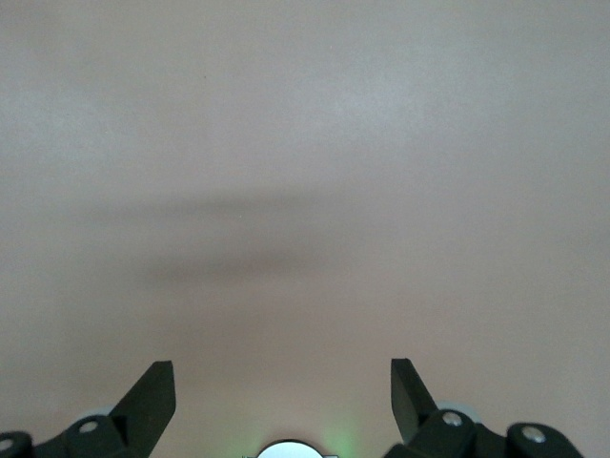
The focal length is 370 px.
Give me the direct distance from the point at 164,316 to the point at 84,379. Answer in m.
0.211m
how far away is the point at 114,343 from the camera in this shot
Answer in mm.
685mm
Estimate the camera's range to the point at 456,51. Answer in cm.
55.5cm
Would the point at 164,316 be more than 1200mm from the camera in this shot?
No
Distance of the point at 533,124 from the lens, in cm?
57.8cm
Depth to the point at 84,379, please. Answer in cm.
70.0cm
